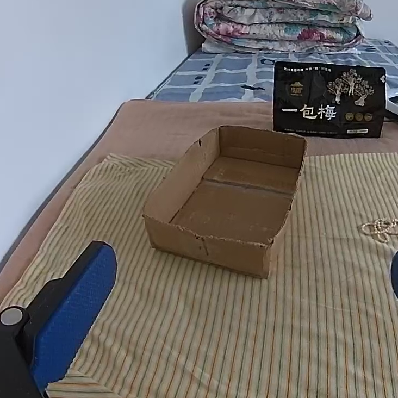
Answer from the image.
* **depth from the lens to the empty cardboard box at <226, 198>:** 51 cm
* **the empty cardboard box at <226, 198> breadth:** 19 cm
